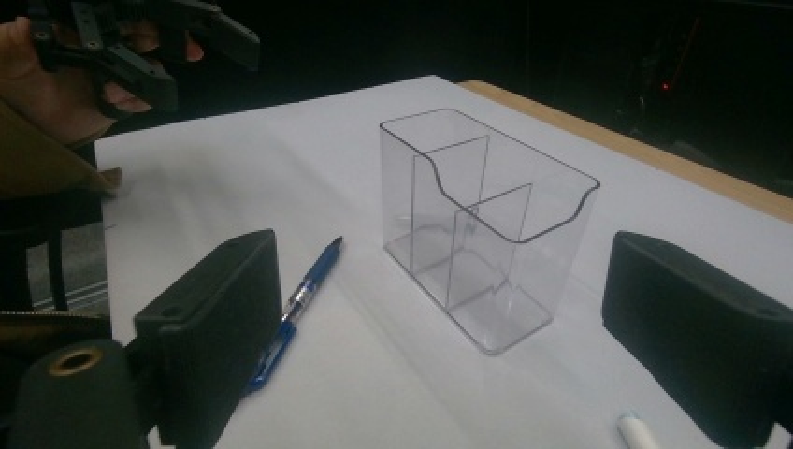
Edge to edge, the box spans 13.1 cm.
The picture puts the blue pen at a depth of 28.0 cm.
